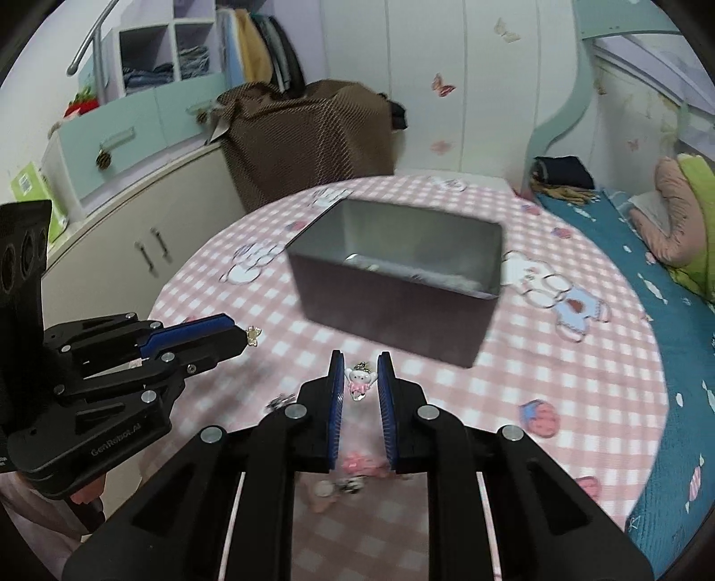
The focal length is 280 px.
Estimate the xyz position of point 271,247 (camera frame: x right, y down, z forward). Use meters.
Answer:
(-0.102, -0.052, 0.318)

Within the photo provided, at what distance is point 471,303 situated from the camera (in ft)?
0.46

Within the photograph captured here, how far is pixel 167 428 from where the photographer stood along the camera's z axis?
0.08 metres

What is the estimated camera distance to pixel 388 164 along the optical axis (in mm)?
1086

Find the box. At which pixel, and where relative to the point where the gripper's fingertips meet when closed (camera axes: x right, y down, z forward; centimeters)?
(398, 285), offset (2.2, -3.9, 2.7)

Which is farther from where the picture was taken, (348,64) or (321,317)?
(348,64)

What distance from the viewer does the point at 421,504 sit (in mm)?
115

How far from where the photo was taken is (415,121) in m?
1.26

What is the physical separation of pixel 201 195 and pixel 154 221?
0.21 meters

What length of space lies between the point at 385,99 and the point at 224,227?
0.90 m

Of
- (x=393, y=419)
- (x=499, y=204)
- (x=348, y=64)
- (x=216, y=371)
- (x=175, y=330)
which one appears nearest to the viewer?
(x=393, y=419)

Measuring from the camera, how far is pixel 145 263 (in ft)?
2.06

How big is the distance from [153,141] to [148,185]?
19.3 cm

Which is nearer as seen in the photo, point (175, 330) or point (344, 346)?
point (175, 330)

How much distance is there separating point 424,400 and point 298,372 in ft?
0.40

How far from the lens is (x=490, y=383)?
167mm

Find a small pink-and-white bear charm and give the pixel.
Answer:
(359,384)

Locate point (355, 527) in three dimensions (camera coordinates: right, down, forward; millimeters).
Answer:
(-1, 127, 108)

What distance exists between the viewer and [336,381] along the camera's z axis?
97 millimetres
